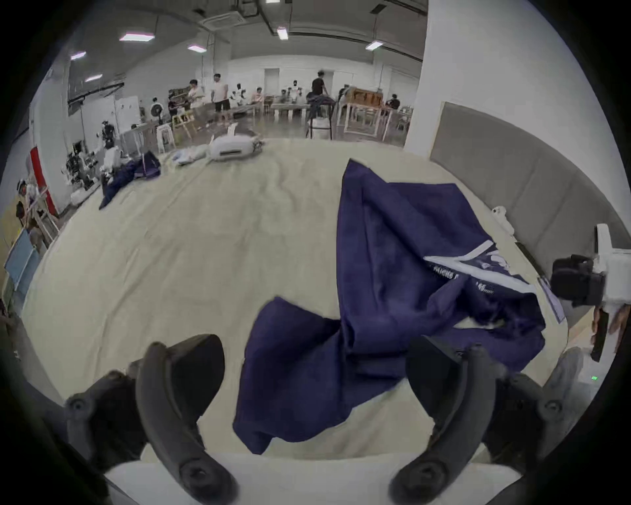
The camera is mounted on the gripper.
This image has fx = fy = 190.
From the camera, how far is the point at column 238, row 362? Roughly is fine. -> It's about 16 cm away.
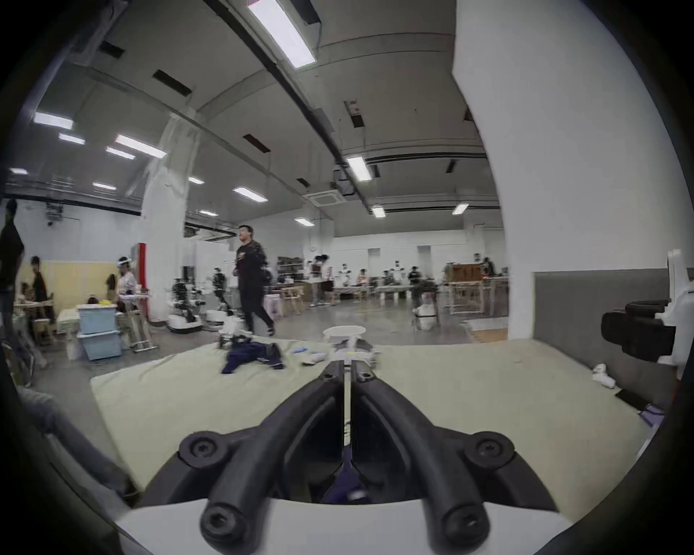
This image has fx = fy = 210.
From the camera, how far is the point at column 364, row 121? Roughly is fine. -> It's about 473 cm away.
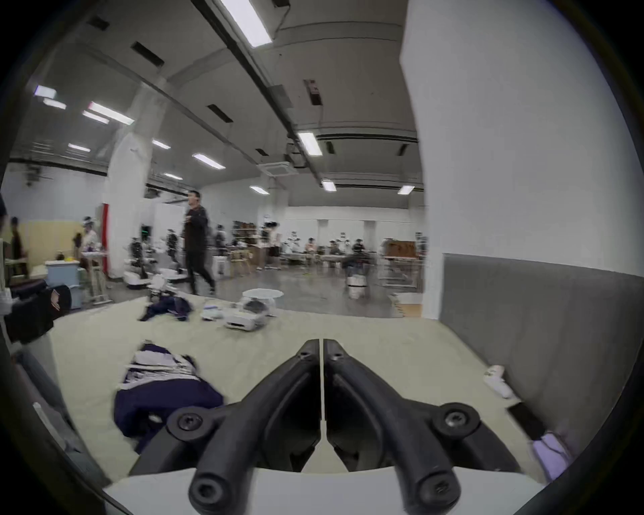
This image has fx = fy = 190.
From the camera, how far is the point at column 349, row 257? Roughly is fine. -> It's about 310 cm away.
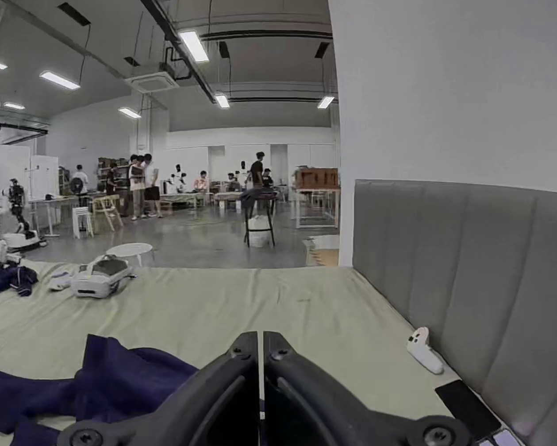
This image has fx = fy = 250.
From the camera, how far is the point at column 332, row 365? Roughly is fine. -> It's about 47 cm away.
